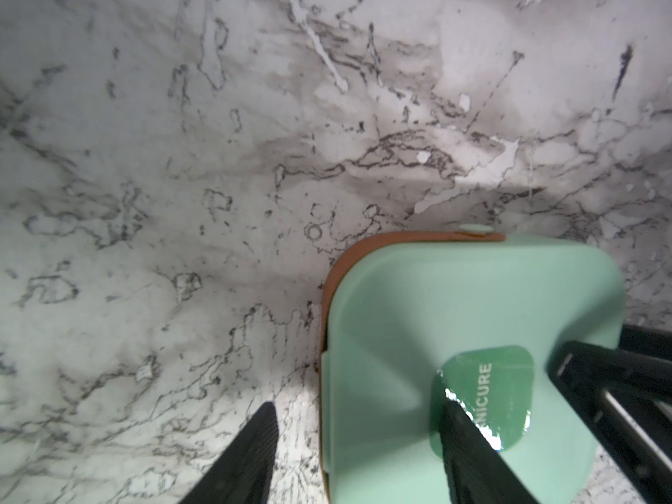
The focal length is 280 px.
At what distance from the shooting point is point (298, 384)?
106 millimetres

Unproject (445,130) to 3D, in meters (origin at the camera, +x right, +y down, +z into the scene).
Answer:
(0.038, -0.039, 0.095)

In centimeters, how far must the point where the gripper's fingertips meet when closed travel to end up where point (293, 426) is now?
2.8

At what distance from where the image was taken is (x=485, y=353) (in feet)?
0.28

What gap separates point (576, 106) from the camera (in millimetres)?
99

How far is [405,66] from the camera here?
8.9 cm

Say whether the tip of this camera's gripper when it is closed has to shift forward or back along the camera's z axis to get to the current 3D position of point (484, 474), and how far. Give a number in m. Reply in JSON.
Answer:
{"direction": "back", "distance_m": 0.033}

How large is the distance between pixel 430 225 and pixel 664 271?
0.12 metres

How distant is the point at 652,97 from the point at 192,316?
186 millimetres

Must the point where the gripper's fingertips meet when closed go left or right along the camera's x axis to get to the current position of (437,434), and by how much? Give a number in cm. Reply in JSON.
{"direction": "right", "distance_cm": 2.7}

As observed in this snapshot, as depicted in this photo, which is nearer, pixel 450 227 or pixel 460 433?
pixel 460 433

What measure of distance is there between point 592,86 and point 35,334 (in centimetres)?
20.2

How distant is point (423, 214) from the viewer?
9.9 centimetres

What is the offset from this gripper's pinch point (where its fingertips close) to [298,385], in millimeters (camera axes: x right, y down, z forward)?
(-19, -5, 11)

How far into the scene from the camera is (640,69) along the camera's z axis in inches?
3.90

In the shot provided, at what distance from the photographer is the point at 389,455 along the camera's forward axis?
0.09m

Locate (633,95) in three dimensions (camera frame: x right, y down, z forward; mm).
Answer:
(113, -56, 101)

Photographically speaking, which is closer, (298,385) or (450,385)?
(450,385)

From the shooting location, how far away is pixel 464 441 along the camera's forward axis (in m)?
0.07

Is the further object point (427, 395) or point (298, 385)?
point (298, 385)

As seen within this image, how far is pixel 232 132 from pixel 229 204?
20mm

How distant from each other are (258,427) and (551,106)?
0.14 m

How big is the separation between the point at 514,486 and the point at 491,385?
3.1 centimetres

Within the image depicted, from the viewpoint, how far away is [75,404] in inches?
3.80

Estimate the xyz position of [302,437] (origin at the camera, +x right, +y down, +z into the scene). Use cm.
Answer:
(-1.3, 6.8, 11.0)
